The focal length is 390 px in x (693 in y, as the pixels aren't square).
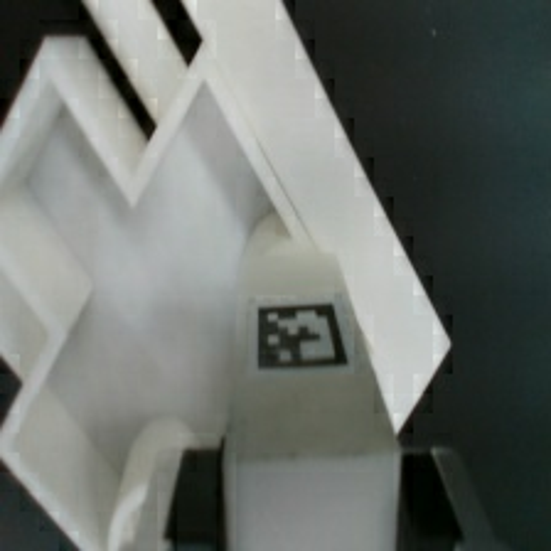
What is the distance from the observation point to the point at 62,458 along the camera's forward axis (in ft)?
0.50

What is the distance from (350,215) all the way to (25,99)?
0.333 feet

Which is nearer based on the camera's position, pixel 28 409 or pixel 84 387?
pixel 28 409

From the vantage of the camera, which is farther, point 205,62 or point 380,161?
point 380,161

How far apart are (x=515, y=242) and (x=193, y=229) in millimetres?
138

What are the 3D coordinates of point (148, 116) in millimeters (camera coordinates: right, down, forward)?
(-49, -33, 147)

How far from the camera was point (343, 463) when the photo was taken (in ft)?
0.22

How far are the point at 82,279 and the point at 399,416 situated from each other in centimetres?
12.5

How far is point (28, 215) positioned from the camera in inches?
5.45

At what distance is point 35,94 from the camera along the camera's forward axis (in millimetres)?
116

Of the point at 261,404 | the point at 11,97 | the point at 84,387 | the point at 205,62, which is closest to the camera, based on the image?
the point at 261,404

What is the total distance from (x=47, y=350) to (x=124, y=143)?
0.154ft

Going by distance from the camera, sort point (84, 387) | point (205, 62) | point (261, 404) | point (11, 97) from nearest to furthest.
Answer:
point (261, 404), point (205, 62), point (11, 97), point (84, 387)

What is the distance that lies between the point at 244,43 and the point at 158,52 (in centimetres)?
3.2

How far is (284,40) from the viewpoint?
0.386ft

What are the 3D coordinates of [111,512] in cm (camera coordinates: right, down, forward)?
(-6.8, 5.5, 15.8)

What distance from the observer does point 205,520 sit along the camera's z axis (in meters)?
0.07

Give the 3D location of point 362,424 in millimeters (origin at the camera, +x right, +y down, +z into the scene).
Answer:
(15, 16, 71)

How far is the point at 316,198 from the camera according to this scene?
12.8 cm

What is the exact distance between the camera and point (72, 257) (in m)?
0.15

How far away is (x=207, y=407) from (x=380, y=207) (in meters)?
0.09

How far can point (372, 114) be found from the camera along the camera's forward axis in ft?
0.51

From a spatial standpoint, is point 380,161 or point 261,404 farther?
point 380,161
